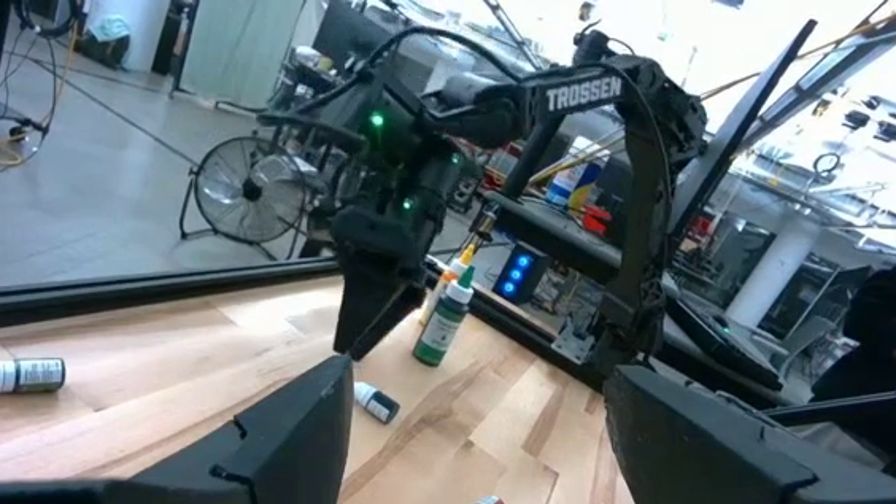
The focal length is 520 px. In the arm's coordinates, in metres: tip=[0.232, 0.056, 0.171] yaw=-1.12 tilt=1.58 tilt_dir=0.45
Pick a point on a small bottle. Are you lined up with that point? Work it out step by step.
Small bottle: pixel (15, 376)
Where the gripper would land if lowered vertically: below the image
Error right in the image ≈ -0.198 m
Error up in the image ≈ 0.167 m
Image right, in the arm's axes = (cos(yaw), sin(yaw)) = (cos(-1.12), sin(-1.12)) = (0.436, -0.900)
Image up, in the arm's axes = (-sin(yaw), cos(yaw)) = (0.900, 0.436)
Move = error right · image right + error up · image up = -0.198 · (0.436, -0.900) + 0.167 · (0.900, 0.436) = (0.064, 0.251) m
Goal = tip + move = (0.232, 0.056) + (0.064, 0.251) = (0.296, 0.307) m
Distance to move = √(0.064² + 0.251²) = 0.259 m
Lined up (within 0.02 m)? 0.259 ≥ 0.02, so no
